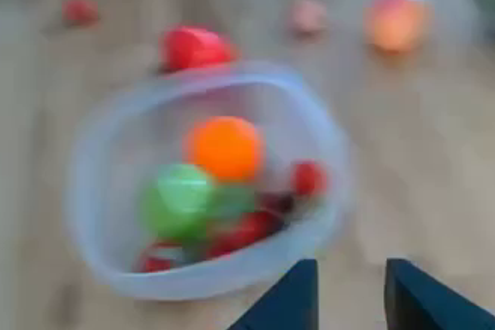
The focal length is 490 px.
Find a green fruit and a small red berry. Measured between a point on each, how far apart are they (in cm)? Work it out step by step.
Green fruit: at (176, 196), depth ≈ 29.8 cm
Small red berry: at (307, 169), depth ≈ 33.6 cm
Gap across the image ≈ 8.1 cm
Depth gap = 33.6 - 29.8 = 3.8 cm
Distance = √(gap across the image² + depth gap²) = √(8.1² + 3.8²) = 8.9 cm
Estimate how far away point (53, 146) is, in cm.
40.1
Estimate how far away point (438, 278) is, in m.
0.31
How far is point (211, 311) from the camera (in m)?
0.30
